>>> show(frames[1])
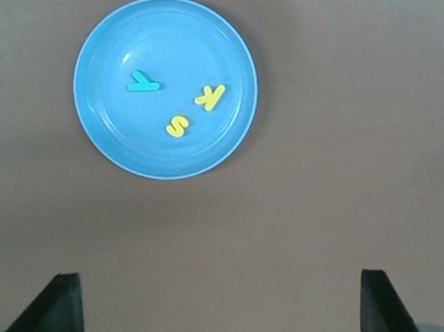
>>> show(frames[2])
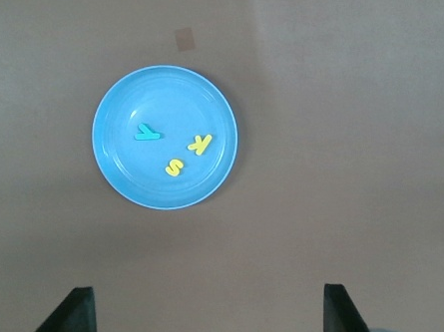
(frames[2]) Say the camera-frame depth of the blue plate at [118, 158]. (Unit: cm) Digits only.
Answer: 54.4
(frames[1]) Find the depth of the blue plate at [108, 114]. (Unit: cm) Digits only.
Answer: 52.7
